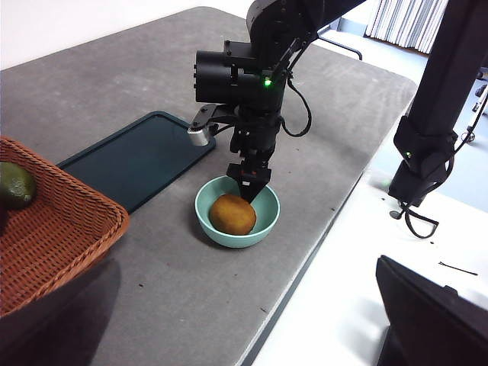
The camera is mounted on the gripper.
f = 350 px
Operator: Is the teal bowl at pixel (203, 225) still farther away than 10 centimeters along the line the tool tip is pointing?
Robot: yes
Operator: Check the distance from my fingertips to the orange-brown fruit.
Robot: 36 centimeters
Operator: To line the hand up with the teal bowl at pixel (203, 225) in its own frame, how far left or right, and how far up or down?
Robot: left by 6 centimeters, then down by 15 centimeters
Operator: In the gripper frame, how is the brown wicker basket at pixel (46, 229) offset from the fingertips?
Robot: left by 28 centimeters, then down by 15 centimeters, then forward by 32 centimeters
